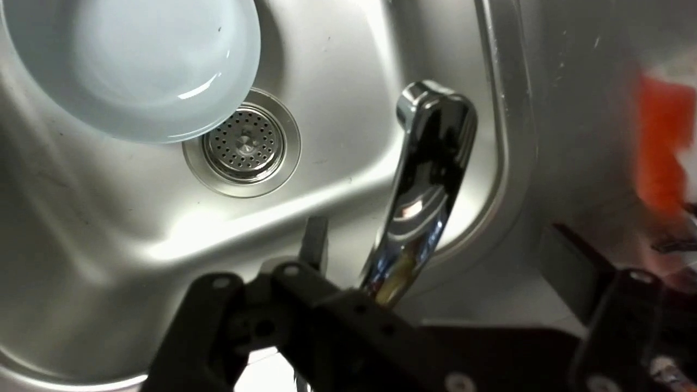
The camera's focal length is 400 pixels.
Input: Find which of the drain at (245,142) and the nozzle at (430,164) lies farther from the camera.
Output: The drain.
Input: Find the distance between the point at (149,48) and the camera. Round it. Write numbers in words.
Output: Thirty-seven centimetres.
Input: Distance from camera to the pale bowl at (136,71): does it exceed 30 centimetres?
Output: Yes.
